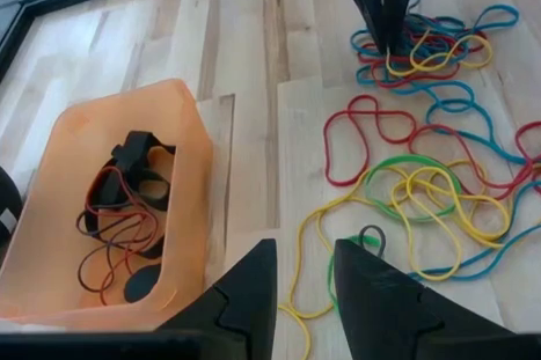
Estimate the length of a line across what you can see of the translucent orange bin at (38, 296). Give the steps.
Actual size ≈ 13.6 cm
Edges: (28, 197), (207, 210)
Apparent size = √((207 − 28)² + (210 − 197)²) = 179 px
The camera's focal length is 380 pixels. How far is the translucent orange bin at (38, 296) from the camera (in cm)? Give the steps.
Distance = focal length × actual size ÷ apparent size = 380 × 13.6 ÷ 179 = 28.9 cm
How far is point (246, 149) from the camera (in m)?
0.334
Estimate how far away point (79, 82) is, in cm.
46.7
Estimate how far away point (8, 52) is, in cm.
54.5
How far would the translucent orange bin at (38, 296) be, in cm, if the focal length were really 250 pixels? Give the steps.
Distance = focal length × actual size ÷ apparent size = 250 × 13.6 ÷ 179 = 19.0 cm
